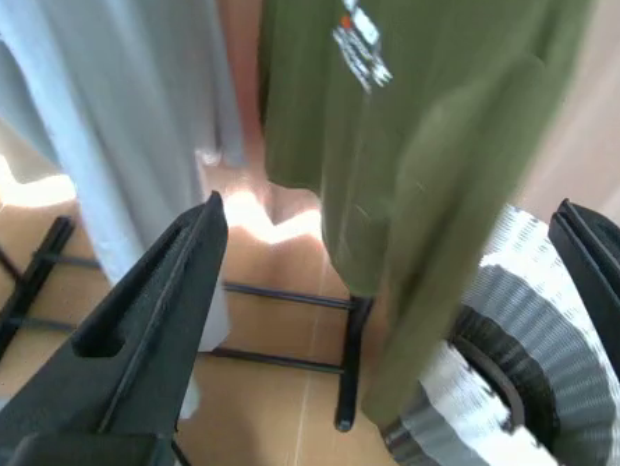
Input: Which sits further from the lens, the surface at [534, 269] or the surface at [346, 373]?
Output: the surface at [346, 373]
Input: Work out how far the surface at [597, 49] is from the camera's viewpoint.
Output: 0.700 m
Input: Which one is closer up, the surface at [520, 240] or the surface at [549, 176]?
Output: the surface at [520, 240]
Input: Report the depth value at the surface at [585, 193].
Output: 0.931 m
